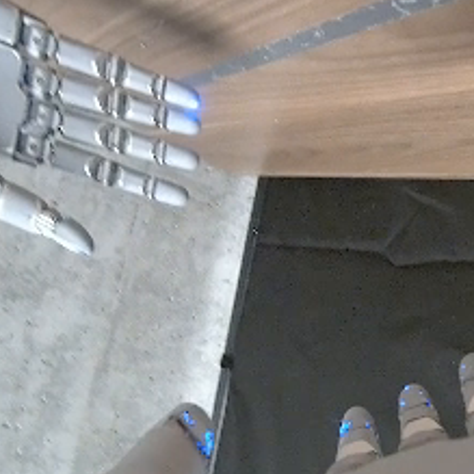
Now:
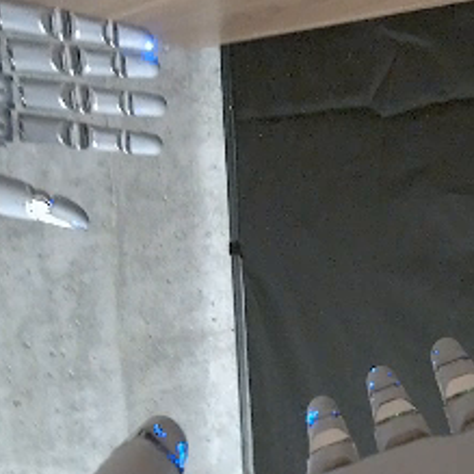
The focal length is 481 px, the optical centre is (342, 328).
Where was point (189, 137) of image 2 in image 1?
[210, 248]
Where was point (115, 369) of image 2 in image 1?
[67, 458]
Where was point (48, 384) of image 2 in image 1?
out of view
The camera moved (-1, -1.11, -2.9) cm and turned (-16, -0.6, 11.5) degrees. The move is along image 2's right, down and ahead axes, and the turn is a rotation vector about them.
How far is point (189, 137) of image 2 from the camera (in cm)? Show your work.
Match in image 1: (210, 248)
Lens distortion: small, but non-square pixels can throw off triangulation
Estimated depth ≈ 79.4 cm
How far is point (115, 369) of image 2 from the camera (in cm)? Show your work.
Match in image 1: (67, 458)
Lens distortion: small, but non-square pixels can throw off triangulation
Estimated depth ≈ 79.7 cm
